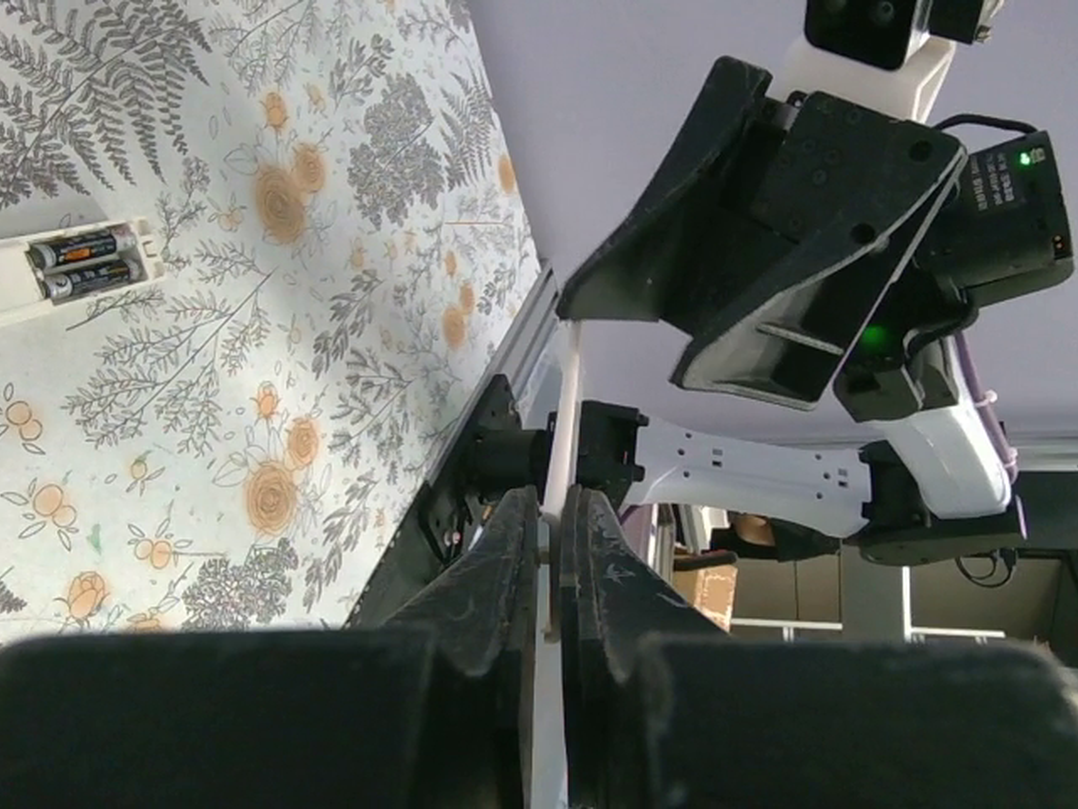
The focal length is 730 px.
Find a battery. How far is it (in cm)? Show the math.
Location: (91, 245)
Edge pixels: (30, 261), (135, 236)
Size in the image = √((135 − 30)² + (261 − 236)²) = 108 px
Real size ≈ 4.4 cm
Distance from the camera = focal length × real size ÷ size in the image = 730 × 4.4 ÷ 108 = 29.7 cm
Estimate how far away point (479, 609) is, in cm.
8.3
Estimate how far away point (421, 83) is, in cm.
59.5
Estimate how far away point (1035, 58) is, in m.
0.624
